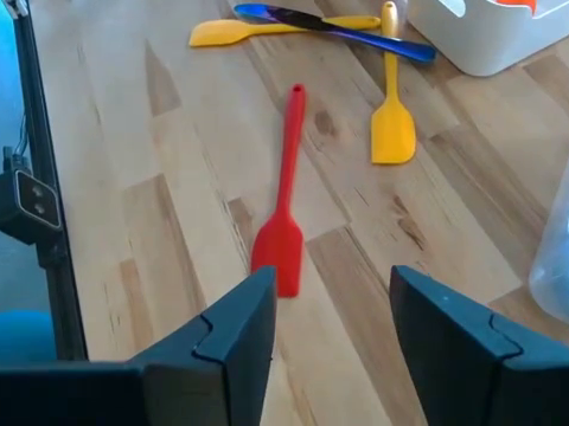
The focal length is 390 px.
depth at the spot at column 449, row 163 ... 32 cm
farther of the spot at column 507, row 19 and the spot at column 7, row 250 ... the spot at column 7, row 250
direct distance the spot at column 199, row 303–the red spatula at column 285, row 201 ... 11 cm
